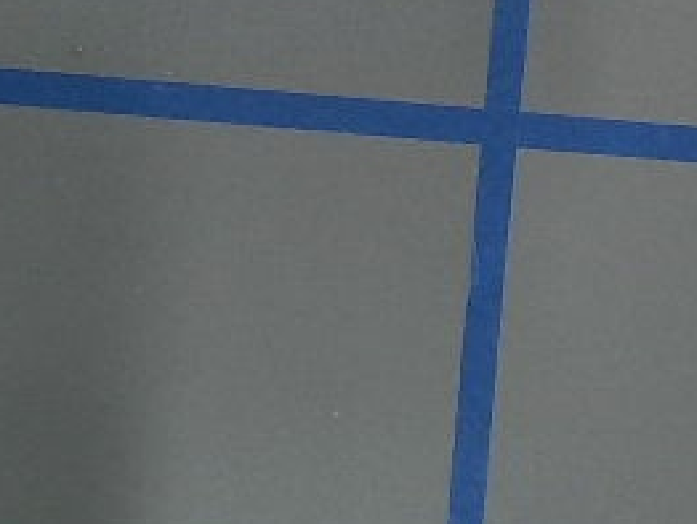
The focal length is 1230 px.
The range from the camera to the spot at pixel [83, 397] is 33.1 cm.
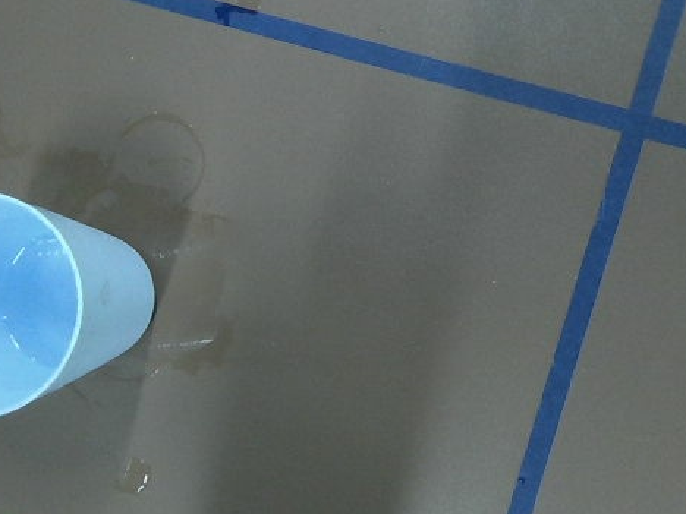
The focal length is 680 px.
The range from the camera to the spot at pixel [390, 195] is 29.5 cm.
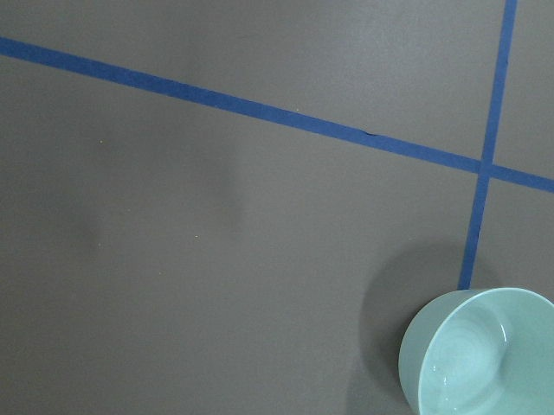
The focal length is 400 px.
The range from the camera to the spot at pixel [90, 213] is 24.5 cm.
